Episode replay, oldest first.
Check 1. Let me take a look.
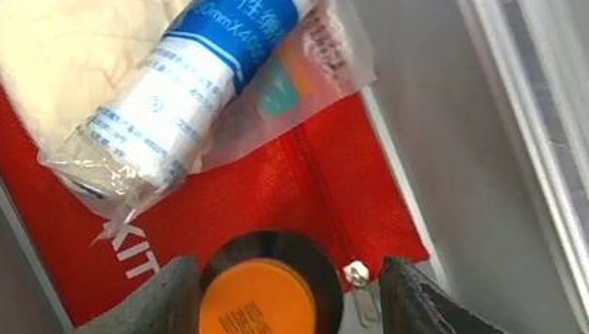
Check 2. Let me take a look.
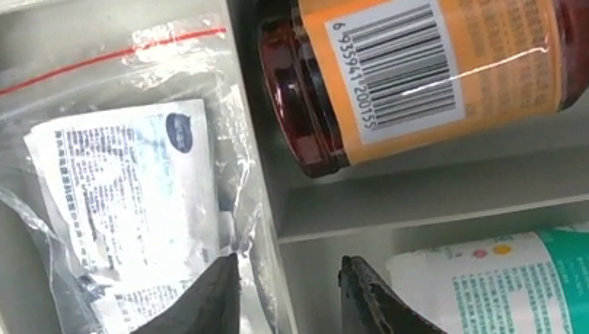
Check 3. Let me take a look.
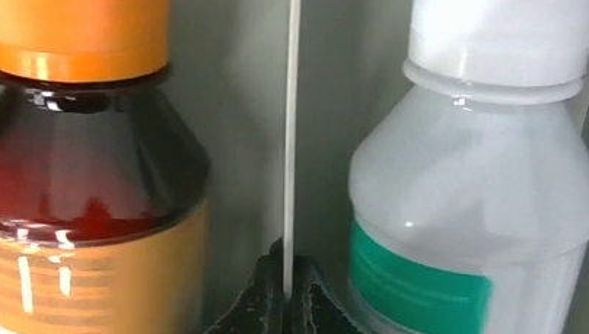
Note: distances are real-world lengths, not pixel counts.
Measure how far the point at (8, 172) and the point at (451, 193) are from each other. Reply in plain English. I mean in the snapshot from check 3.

roughly 9.0 cm

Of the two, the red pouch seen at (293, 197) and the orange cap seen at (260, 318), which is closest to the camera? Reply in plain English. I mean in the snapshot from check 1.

Pretty sure it's the orange cap.

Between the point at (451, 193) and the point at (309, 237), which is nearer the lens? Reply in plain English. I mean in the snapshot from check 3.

The point at (451, 193) is closer.

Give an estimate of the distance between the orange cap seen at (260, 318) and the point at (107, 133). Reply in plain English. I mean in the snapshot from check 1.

About 7.4 cm, straight-line.

